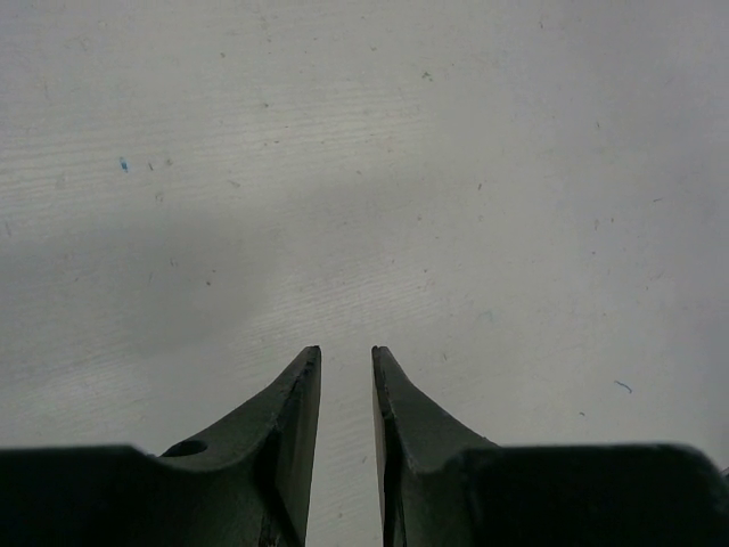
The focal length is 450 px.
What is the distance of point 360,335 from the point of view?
9.87 inches

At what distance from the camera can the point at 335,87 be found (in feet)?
0.733

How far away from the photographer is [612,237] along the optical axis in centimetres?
31.4

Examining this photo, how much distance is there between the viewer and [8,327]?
0.614 ft

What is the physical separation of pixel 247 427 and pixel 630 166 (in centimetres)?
32.5

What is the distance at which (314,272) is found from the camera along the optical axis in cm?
23.5

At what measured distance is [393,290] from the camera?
254 mm

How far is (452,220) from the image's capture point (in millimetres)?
262

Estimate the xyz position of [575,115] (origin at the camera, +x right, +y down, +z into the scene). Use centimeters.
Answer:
(13.2, -10.4, 28.5)

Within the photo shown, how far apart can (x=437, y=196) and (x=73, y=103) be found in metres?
0.180

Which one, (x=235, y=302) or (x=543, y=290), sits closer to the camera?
(x=235, y=302)

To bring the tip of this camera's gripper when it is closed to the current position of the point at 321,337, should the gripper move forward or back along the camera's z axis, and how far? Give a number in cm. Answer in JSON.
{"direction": "forward", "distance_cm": 9.4}

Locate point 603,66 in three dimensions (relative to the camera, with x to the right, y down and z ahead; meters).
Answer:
(0.151, -0.137, 0.287)

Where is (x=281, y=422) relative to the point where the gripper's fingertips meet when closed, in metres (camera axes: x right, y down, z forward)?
(-0.009, 0.003, -0.065)

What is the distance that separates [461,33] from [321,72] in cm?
8.6

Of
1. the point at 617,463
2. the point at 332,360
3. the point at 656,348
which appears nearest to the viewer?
the point at 617,463

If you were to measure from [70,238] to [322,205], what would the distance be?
0.376 feet

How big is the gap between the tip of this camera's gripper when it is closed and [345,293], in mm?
96

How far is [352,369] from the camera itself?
0.117 m

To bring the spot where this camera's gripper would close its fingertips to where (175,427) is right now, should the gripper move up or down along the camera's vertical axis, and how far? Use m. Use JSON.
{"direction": "down", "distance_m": 0.051}

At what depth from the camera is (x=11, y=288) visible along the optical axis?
0.185 m

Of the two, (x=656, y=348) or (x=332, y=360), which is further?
(x=656, y=348)

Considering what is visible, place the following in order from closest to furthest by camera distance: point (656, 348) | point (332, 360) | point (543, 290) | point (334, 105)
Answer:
1. point (332, 360)
2. point (334, 105)
3. point (543, 290)
4. point (656, 348)

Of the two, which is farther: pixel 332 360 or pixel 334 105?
pixel 334 105

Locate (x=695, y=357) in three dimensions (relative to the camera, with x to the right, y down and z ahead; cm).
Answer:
(27.6, 6.8, 37.5)

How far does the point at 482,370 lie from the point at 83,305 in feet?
0.741

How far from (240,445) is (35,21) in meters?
0.200
